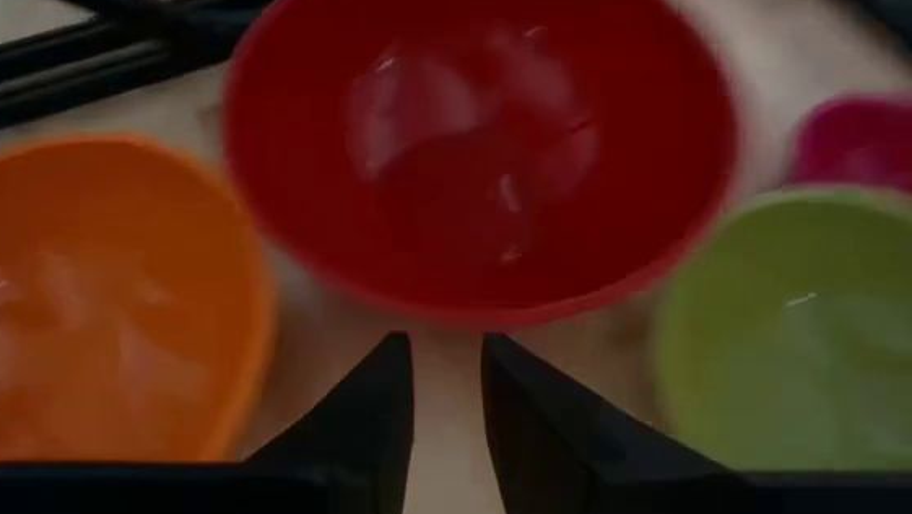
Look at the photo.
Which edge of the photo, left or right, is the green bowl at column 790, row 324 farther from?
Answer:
left
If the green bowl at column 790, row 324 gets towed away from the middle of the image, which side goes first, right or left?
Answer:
right
